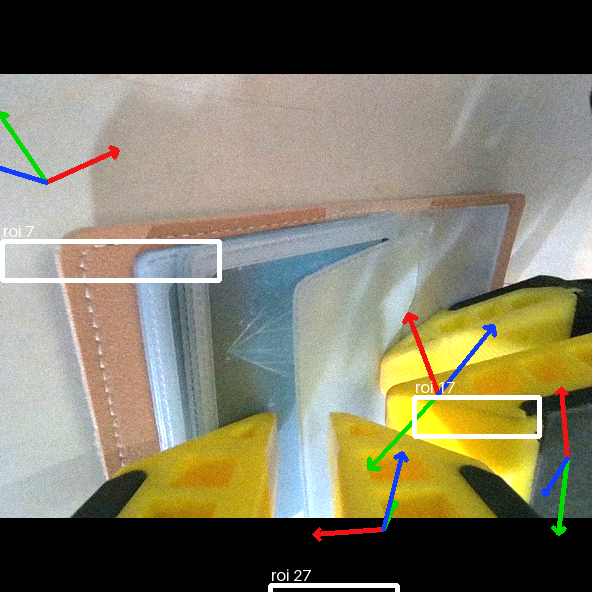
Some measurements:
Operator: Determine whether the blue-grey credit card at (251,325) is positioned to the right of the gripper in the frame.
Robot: No.
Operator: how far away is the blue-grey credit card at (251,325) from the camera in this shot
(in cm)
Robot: 8.3
